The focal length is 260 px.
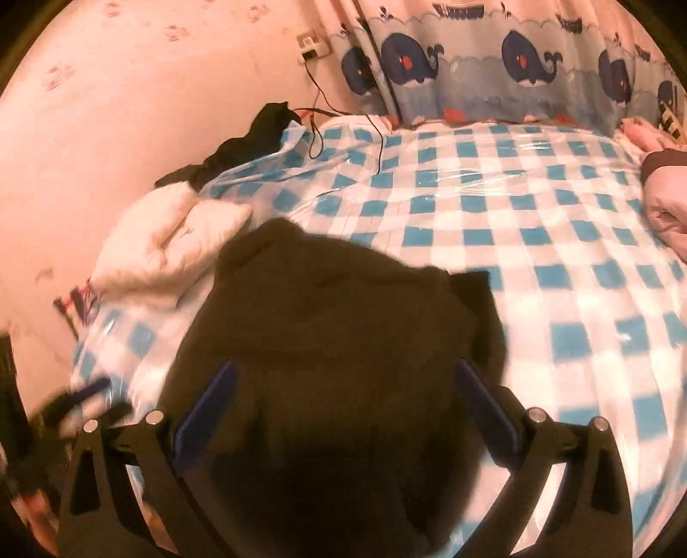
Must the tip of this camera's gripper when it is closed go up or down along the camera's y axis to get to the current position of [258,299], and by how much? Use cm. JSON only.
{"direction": "up", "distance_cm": 2.6}

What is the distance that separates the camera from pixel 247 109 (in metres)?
0.901

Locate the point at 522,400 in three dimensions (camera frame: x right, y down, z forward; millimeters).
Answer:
(177, 114, 203)

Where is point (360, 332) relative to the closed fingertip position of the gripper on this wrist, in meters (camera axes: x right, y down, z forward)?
(0.010, -0.004, 0.054)

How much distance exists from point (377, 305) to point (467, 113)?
0.930m

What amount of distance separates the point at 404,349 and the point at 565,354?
213 mm

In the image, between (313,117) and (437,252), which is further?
(313,117)

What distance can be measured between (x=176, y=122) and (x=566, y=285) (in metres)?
1.124

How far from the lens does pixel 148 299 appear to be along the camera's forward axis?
15.78 inches

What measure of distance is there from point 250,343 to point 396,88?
96.1cm

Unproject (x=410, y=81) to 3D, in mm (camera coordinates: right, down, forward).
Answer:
(234, -737, 716)

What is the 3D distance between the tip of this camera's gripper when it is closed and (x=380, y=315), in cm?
6.7

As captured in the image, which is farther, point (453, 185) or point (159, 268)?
point (453, 185)

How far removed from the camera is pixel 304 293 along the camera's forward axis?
207mm

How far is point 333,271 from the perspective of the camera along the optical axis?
213 mm

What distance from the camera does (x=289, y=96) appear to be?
3.202ft

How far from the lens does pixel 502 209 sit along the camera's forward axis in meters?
0.441

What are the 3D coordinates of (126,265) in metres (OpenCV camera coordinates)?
(-0.383, -0.037, 0.343)

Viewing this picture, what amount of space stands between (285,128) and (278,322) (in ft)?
2.115

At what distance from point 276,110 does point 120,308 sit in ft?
2.155

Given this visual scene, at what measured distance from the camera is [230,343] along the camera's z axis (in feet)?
0.650

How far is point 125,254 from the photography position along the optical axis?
351 millimetres

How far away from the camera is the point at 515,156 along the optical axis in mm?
500

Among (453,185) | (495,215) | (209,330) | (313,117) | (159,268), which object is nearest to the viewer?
(209,330)

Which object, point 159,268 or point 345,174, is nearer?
point 159,268

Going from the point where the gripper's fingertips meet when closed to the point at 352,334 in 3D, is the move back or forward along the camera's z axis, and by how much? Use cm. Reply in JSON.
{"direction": "forward", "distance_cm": 5.5}

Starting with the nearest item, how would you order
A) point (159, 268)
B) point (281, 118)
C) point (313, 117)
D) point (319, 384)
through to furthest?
point (319, 384)
point (159, 268)
point (281, 118)
point (313, 117)
